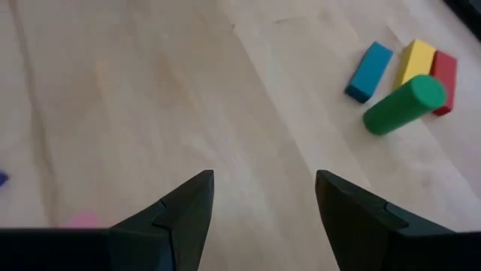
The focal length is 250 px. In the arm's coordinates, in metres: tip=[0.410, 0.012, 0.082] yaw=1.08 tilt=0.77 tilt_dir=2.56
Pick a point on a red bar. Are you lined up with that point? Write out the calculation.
Red bar: pixel (445, 71)
Going straight down, the gripper lands at: (247, 205)
Gap right in the image ≈ 0.215 m
Gap up in the image ≈ 0.142 m
Image right, in the arm's axes = (cos(yaw), sin(yaw)) = (cos(1.08), sin(1.08)) = (0.471, 0.882)
Image up, in the arm's axes = (-sin(yaw), cos(yaw)) = (-0.882, 0.471)
Move = gap right × image right + gap up × image up = 0.215 × (0.471, 0.882) + 0.142 × (-0.882, 0.471) = (-0.024, 0.257) m
Goal = tip + move = (0.410, 0.012) + (-0.024, 0.257) = (0.386, 0.269) m
Distance to move = √((-0.024)² + 0.257²) = 0.258 m
Lined up (within 0.02 m)? 0.258 ≥ 0.02, so no
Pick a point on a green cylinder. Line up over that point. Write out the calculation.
Green cylinder: pixel (404, 105)
Going straight down, the gripper lands at: (247, 205)
Gap right in the image ≈ 0.124 m
Gap up in the image ≈ 0.074 m
Image right, in the arm's axes = (cos(yaw), sin(yaw)) = (cos(1.08), sin(1.08)) = (0.471, 0.882)
Image up, in the arm's axes = (-sin(yaw), cos(yaw)) = (-0.882, 0.471)
Move = gap right × image right + gap up × image up = 0.124 × (0.471, 0.882) + 0.074 × (-0.882, 0.471) = (-0.007, 0.144) m
Goal = tip + move = (0.410, 0.012) + (-0.007, 0.144) = (0.403, 0.156) m
Distance to move = √((-0.007)² + 0.144²) = 0.144 m
Already lined up (within 0.02 m)? 0.144 ≥ 0.02, so no
